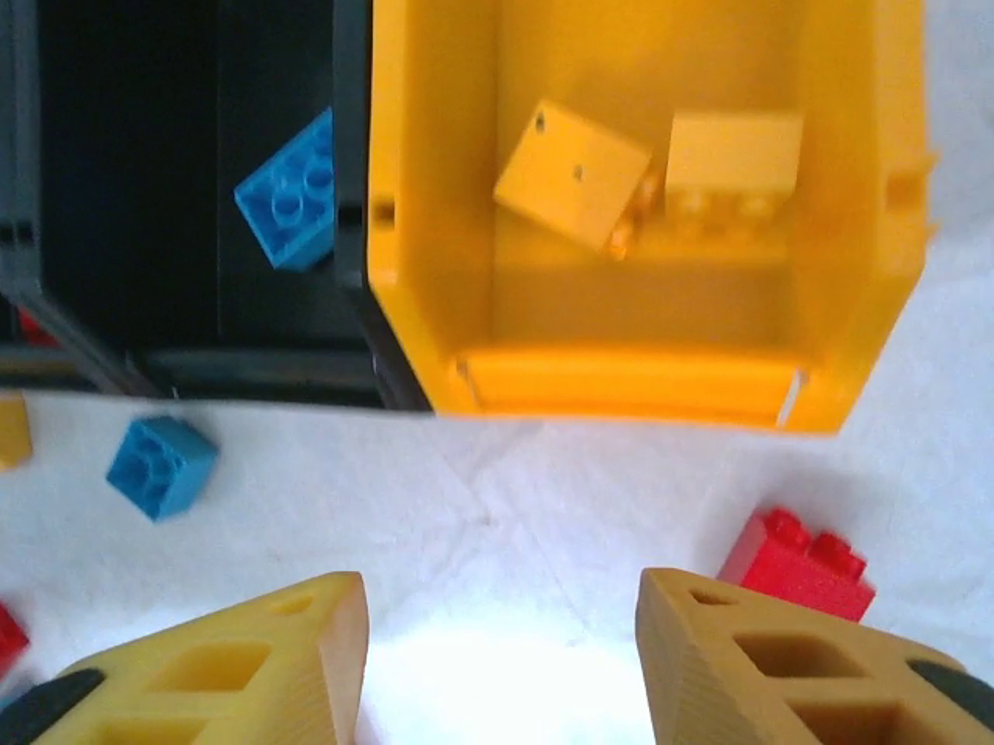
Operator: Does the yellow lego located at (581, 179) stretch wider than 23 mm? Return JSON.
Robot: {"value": true}
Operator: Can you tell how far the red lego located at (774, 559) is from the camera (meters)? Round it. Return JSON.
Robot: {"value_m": 0.18}
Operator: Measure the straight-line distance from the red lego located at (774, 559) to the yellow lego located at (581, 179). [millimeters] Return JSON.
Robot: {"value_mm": 124}
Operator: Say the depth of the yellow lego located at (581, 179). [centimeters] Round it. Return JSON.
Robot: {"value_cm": 18}
